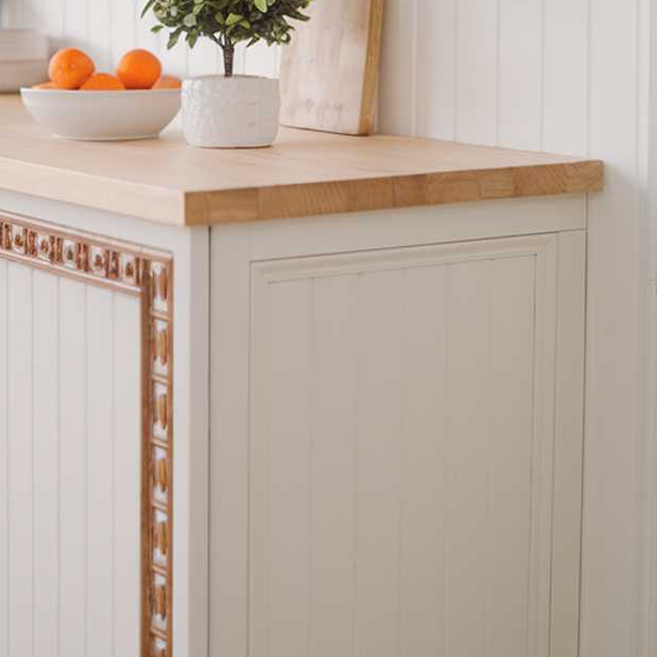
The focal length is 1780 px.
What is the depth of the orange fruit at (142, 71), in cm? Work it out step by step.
Edge pixels: (116, 70), (162, 70)
Real size ~ 6.4 cm
Apparent size = 162 - 116 = 46 px
Distance from the camera = focal length * real size / apparent size = 1780 * 6.4 / 46 = 247.7 cm
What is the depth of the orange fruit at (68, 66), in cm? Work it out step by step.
Edge pixels: (48, 69), (94, 69)
Real size ~ 6.5 cm
Apparent size = 94 - 48 = 46 px
Distance from the camera = focal length * real size / apparent size = 1780 * 6.5 / 46 = 251.5 cm
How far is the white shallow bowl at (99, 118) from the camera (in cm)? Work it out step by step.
Edge pixels: (23, 105), (180, 106)
Real size ~ 21.5 cm
Apparent size = sqrt((180 - 23)**2 + (106 - 105)**2) = 157 px
Distance from the camera = focal length * real size / apparent size = 1780 * 21.5 / 157 = 243.8 cm
